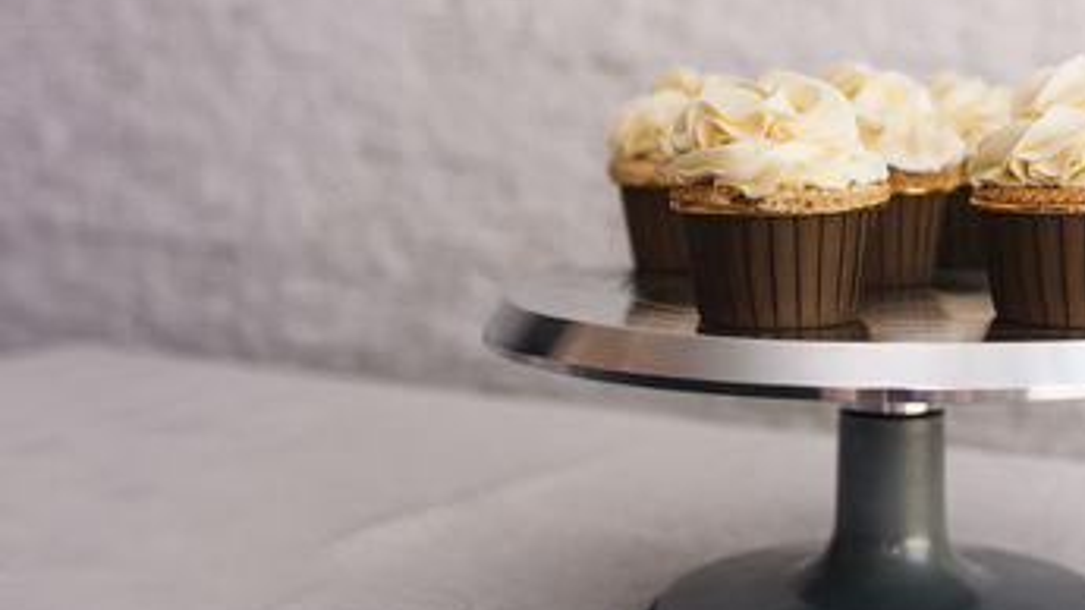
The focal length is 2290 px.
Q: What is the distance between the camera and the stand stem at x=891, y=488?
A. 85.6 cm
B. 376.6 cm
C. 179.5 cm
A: A
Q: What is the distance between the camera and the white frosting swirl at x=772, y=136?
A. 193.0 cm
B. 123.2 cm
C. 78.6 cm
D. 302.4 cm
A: C
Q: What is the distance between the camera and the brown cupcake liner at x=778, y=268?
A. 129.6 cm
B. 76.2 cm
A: B
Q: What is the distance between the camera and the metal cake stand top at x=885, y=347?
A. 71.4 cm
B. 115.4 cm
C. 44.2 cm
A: A
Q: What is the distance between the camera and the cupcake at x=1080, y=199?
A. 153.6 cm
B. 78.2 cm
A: B
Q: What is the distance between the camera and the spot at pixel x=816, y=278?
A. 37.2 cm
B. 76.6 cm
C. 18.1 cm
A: B
